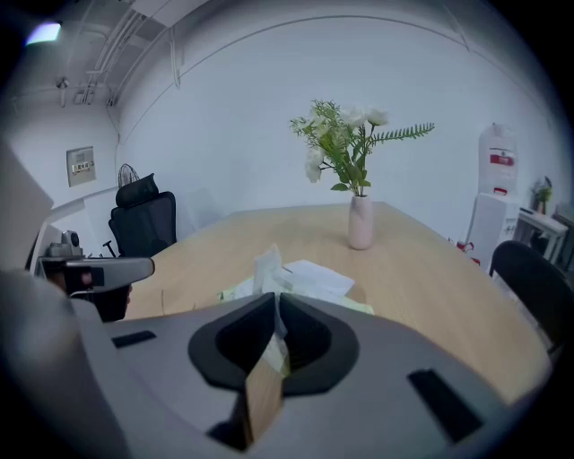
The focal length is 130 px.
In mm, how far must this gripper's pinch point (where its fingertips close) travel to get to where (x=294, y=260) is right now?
204

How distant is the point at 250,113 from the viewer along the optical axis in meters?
0.693

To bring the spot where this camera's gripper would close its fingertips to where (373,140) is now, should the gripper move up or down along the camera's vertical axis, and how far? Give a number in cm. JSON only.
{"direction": "up", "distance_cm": 18.8}

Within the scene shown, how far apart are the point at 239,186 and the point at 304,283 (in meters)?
0.897

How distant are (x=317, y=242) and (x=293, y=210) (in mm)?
393

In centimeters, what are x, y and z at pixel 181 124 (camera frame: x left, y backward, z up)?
(86.6, -83.0, 90.7)

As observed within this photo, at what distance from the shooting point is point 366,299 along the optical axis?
0.173 m

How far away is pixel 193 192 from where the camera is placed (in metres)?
1.043

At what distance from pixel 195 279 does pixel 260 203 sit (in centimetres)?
68.8

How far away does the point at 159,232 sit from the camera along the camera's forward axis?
0.685 metres

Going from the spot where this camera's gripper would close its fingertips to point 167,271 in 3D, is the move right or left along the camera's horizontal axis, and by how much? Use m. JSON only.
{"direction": "left", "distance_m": 0.329}

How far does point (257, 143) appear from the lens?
29.87 inches

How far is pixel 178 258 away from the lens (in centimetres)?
38.4

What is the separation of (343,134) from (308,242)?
272mm

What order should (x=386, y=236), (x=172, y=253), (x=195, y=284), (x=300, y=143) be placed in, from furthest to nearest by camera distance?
(x=300, y=143)
(x=172, y=253)
(x=386, y=236)
(x=195, y=284)

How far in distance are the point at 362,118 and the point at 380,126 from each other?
72.4 cm

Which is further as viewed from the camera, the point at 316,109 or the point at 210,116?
the point at 210,116

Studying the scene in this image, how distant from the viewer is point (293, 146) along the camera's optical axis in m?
0.712

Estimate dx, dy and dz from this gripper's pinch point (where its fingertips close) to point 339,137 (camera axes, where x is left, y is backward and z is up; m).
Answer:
(-0.096, -0.070, 0.194)

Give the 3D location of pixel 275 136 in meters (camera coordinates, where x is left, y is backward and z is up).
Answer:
(0.037, -0.716, 0.551)

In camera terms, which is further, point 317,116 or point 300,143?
point 300,143

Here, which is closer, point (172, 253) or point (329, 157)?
point (329, 157)

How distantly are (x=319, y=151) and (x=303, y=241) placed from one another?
246mm

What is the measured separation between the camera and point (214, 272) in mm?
300

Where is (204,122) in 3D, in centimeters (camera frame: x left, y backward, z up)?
(58.1, -78.3, 80.6)

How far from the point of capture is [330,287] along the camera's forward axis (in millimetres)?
149

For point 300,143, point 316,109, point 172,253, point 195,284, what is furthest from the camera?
point 300,143
